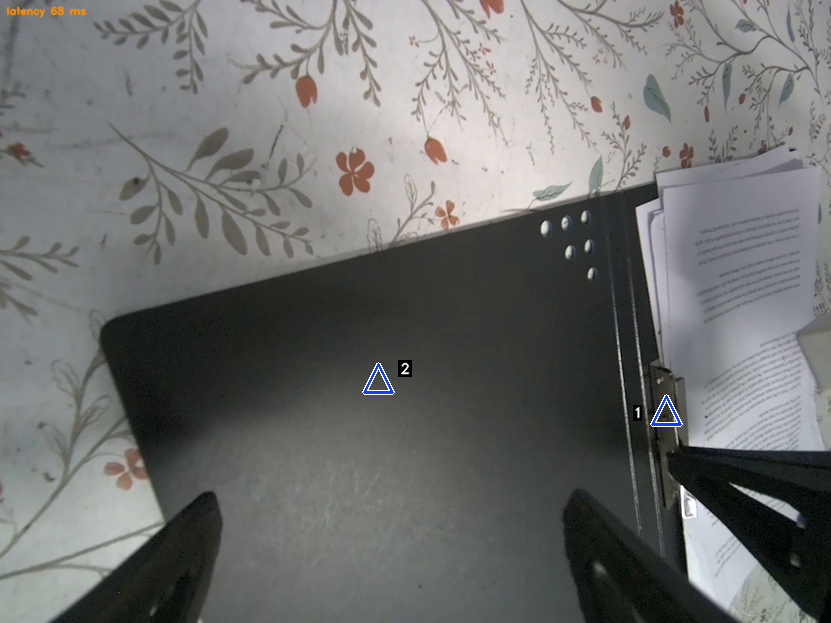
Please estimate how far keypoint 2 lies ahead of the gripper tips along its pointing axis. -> 5.8 cm.
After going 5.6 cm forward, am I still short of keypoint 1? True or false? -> True.
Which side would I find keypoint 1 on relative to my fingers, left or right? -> Right.
